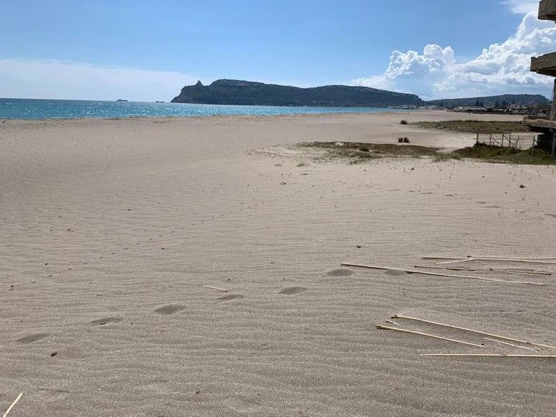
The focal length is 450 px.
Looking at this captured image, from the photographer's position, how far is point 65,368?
325 centimetres

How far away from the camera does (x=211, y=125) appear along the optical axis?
37.3 m

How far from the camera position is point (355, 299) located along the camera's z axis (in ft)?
13.8

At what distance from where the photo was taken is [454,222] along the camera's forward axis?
22.6 feet

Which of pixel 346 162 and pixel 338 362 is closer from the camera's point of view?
pixel 338 362

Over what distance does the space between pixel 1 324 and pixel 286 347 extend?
2.64 metres

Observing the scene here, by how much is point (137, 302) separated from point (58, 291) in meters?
1.08

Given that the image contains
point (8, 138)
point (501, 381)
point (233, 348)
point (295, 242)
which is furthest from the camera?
point (8, 138)

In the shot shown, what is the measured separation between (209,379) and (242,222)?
14.8 ft

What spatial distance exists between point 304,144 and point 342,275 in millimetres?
17112

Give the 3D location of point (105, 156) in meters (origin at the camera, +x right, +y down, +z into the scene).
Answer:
(-6.49, -1.95, 16.97)

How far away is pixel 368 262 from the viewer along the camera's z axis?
203 inches

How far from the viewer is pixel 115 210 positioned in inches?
338

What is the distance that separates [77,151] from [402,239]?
15.9m

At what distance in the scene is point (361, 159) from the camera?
1562 cm

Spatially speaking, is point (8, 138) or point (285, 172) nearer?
point (285, 172)

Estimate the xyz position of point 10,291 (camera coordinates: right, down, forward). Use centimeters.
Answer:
(-290, 90, 488)

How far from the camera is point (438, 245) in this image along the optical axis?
5.72m

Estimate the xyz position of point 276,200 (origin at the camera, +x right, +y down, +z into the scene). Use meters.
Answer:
(-0.02, -0.16, 9.07)

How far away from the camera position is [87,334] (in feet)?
12.3

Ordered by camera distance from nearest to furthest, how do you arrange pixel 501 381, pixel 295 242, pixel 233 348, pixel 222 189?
pixel 501 381
pixel 233 348
pixel 295 242
pixel 222 189

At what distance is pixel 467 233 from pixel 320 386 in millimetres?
4215

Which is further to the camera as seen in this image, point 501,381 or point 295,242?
point 295,242
